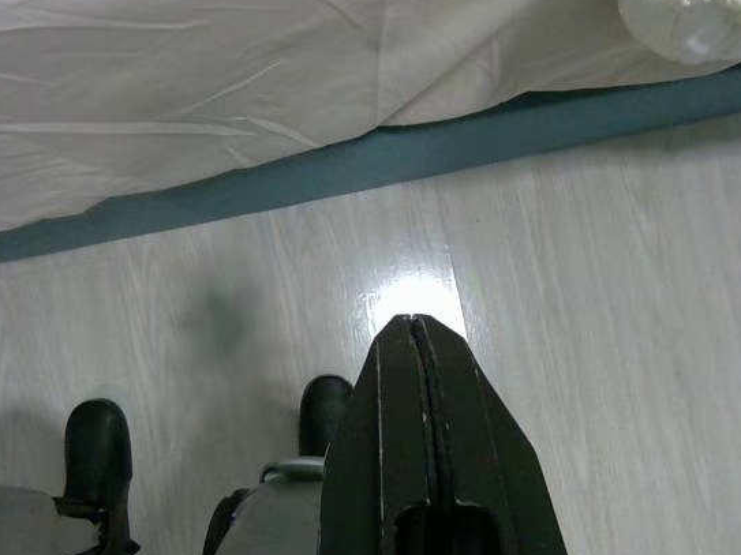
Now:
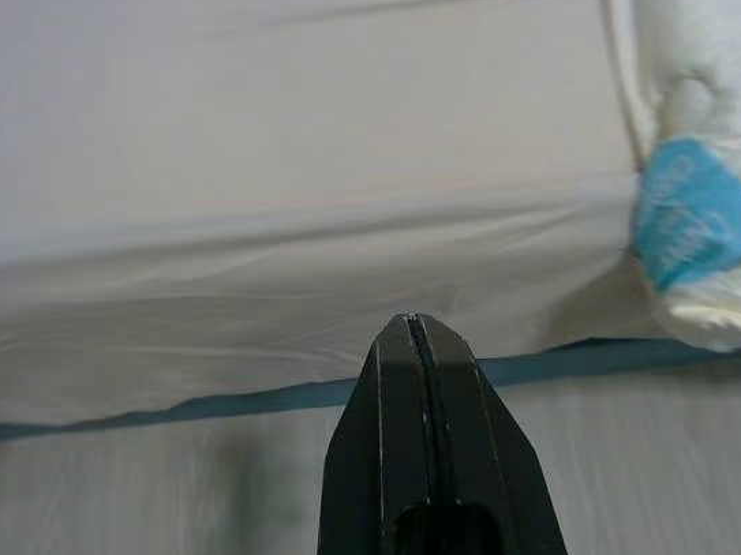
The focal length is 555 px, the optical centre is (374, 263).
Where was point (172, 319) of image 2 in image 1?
[33, 73]
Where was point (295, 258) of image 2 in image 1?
out of view
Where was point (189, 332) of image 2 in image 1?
[63, 94]
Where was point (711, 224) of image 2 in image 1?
out of view
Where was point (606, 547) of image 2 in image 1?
[558, 314]
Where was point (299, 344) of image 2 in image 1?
[209, 108]
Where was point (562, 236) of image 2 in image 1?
out of view
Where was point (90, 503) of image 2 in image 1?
[34, 329]
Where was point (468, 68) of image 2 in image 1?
out of view
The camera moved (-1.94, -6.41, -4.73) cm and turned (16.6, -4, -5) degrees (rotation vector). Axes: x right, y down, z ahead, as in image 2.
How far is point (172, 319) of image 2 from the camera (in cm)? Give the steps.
Match in image 1: (33, 73)
Lens distortion: small
With the camera's turn undone = (33, 73) rotated by (-16.6, 4, 5) degrees = (111, 220)
Parallax in y = 220 - 319 = -99 px
Pixels from centre = 220 - 263 = -43 px
Depth = (focal length * move down - pixels from centre * move ahead) / parallax = (555 * (-6.41) - (-43) * (-4.73)) / (-99) = (-3557.55 - 203.39) / (-99) = -3760.94 / (-99) = 38.0 cm
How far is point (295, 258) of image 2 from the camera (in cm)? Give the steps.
Match in image 1: out of view, so can't triangulate
Estimated depth ~ 34.1 cm
